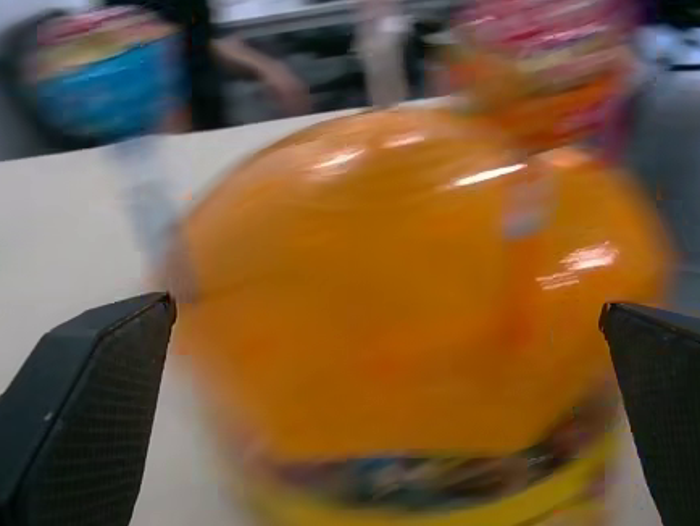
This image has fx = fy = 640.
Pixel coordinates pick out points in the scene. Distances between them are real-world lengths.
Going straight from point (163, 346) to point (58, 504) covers 3.9 cm.
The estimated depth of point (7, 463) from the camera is 5.8 cm.
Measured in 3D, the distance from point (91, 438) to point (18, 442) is 0.9 cm.
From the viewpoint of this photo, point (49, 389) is 6.6 cm away.
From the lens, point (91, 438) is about 6.8 cm away.
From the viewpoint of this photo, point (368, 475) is 14.2 cm away.
